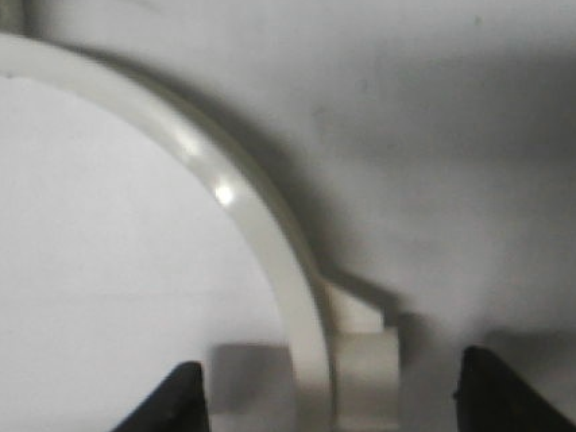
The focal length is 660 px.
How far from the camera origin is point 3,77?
0.428ft

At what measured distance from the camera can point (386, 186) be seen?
0.126 metres

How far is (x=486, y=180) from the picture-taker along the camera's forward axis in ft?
0.408

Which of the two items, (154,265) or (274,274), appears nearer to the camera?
(274,274)

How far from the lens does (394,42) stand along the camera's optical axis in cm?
12.3

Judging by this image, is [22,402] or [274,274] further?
[22,402]

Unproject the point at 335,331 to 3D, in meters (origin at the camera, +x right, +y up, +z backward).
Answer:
(0.008, -0.020, -0.117)

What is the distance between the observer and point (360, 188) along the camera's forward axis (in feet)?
0.415

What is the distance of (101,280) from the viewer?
13.3 cm

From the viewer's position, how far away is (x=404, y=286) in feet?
0.420

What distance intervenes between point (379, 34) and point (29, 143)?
70 millimetres

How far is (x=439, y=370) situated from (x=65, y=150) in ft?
0.276

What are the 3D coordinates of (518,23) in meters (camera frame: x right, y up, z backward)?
(0.042, 0.035, -0.121)

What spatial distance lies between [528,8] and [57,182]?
0.094 metres

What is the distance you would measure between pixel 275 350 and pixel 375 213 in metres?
0.034

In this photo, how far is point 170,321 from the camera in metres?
0.133

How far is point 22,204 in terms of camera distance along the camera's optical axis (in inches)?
5.23

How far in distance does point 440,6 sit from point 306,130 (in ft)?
0.109

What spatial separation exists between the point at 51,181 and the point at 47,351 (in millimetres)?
34

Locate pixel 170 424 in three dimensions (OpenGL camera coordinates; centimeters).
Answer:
(-1.6, -2.8, -9.1)
